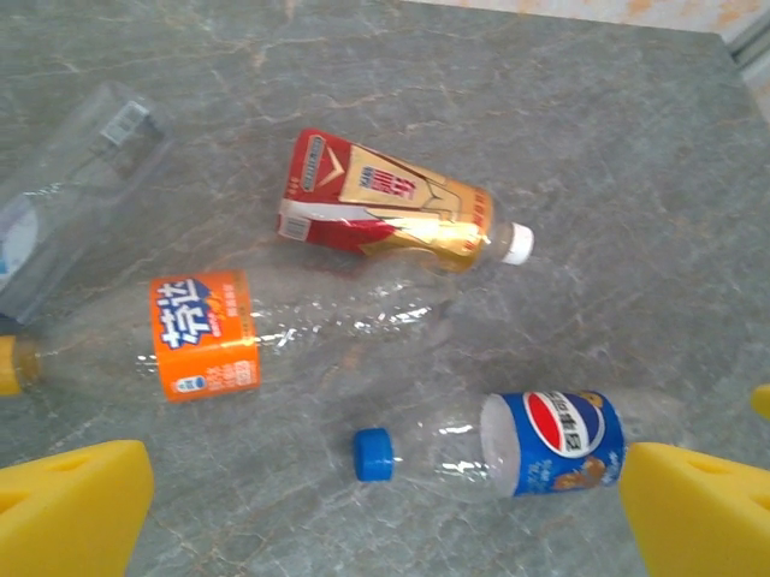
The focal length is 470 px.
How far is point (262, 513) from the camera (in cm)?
28.0
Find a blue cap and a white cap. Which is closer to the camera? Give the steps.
Blue cap: pixel (373, 447), depth ≈ 26.9 cm
White cap: pixel (522, 243), depth ≈ 34.4 cm
Comparison: 26.9 < 34.4
Closer to the camera: blue cap
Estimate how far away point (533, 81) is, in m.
0.48
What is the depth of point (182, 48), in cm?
37.5
